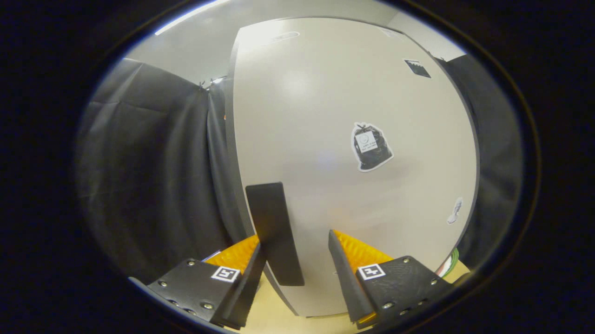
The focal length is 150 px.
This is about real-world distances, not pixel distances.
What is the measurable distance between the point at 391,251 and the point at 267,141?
0.705 feet

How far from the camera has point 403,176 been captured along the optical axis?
0.481 ft

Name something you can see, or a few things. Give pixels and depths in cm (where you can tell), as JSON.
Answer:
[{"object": "dark flat handle", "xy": [274, 232], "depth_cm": 11.7}, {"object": "bag-shaped sticker", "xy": [370, 146]}, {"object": "pale shoe cabinet door", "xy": [334, 116], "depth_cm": 14.6}]

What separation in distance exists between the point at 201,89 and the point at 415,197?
103.1 cm

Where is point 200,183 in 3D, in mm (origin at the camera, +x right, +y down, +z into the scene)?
(-462, 55, 587)

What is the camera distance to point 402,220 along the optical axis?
0.15m

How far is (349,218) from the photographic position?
0.483ft

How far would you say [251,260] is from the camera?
0.288 ft

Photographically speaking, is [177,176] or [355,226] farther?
[177,176]

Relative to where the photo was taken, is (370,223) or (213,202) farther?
(213,202)

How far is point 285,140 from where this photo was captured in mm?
146

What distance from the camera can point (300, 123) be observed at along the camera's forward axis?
14.6 cm

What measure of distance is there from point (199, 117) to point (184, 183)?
39.2cm

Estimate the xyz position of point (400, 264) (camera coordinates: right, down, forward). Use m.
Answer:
(0.063, 0.067, 0.064)

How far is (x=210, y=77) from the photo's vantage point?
65.7cm

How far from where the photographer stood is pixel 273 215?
0.12 metres

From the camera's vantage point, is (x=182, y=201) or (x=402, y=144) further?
(x=182, y=201)

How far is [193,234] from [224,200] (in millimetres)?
253
